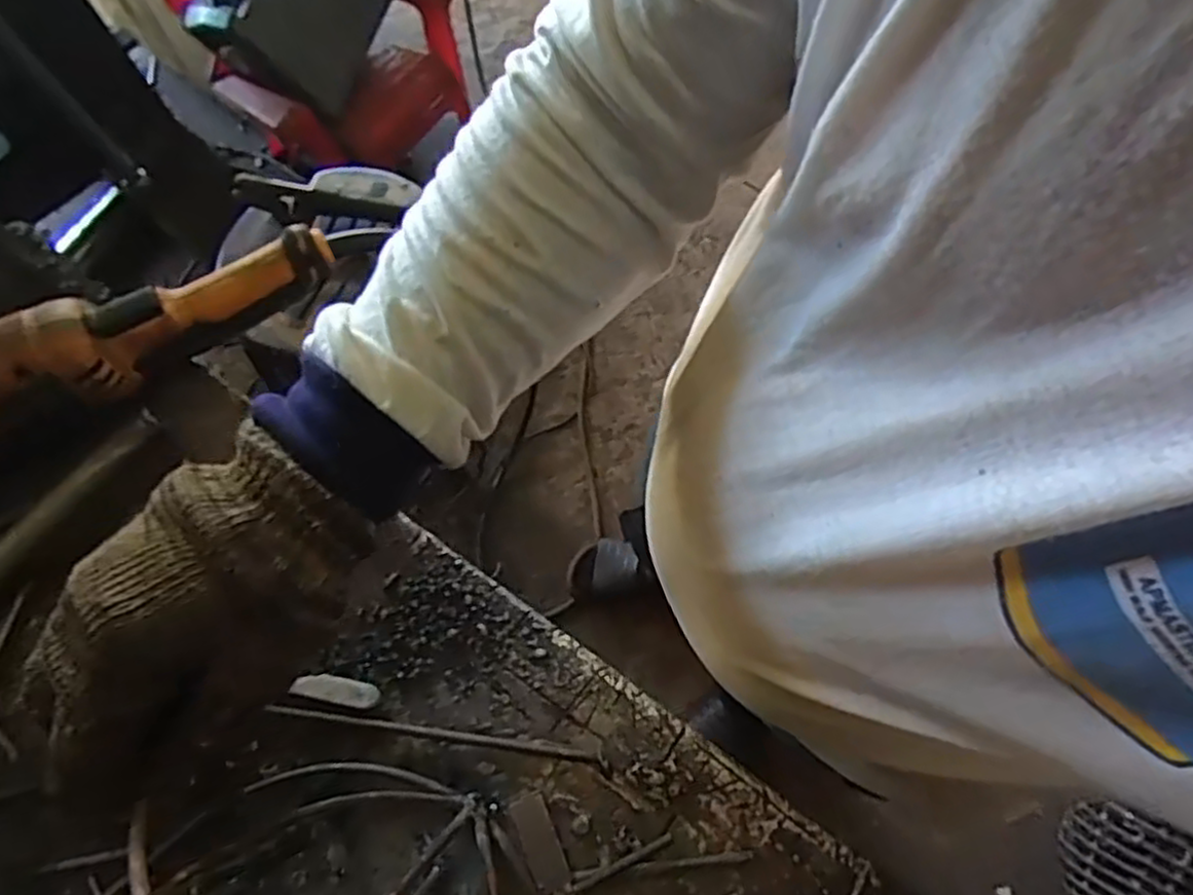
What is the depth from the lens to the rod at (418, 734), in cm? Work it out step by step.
Edge pixels: (269, 707), (605, 759)
True size parallel to the image plane ≈ 16.9 cm
Apparent size = √((605 - 269)² + (759 - 707)²) = 340 px
Focal length ≈ 740 px
Distance from the camera = focal length × true size / apparent size = 740 × 16.9 / 340 = 36.8 cm
